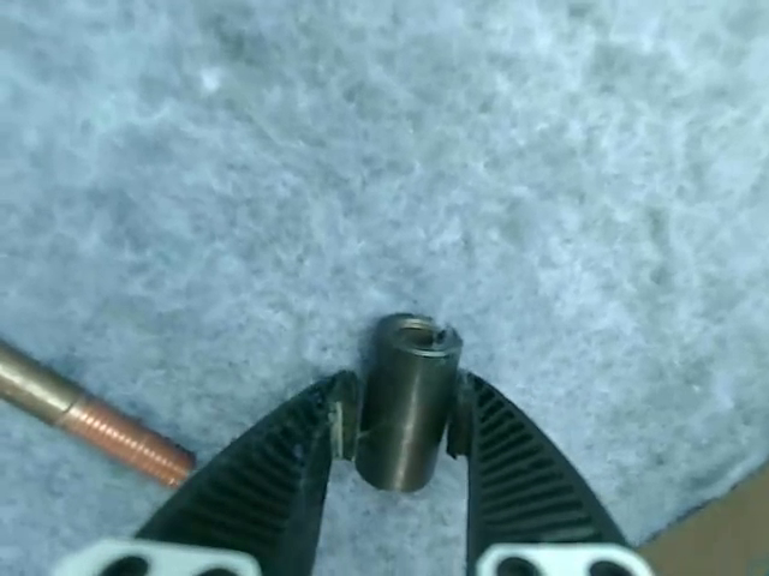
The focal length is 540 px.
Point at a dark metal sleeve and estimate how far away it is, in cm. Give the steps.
Location: (407, 385)
Edge pixels: (396, 490), (418, 316)
Apparent size = sqrt((418 - 396)^2 + (490 - 316)^2) = 175 px
Real size: about 3.7 cm
Depth = focal length * real size / apparent size = 540 * 3.7 / 175 = 11.4 cm
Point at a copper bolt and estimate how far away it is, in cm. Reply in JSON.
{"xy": [90, 423], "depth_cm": 11.7}
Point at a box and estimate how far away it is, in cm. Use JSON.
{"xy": [732, 527], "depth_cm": 12.3}
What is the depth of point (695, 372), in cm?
11.9
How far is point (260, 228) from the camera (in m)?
0.11
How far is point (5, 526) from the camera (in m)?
0.14
